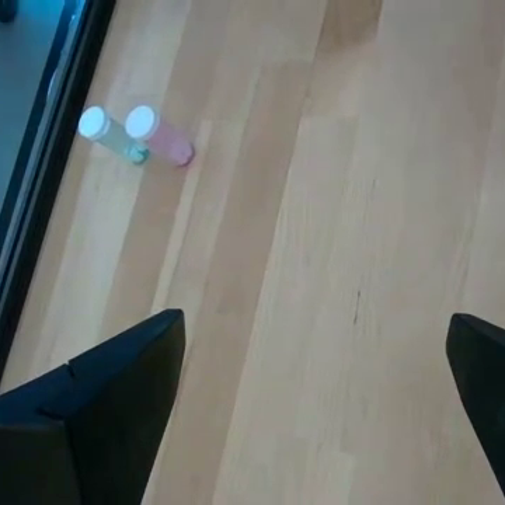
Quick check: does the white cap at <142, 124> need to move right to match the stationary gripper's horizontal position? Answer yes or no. Yes
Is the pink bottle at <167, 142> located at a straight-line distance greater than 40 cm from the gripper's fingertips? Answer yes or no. No
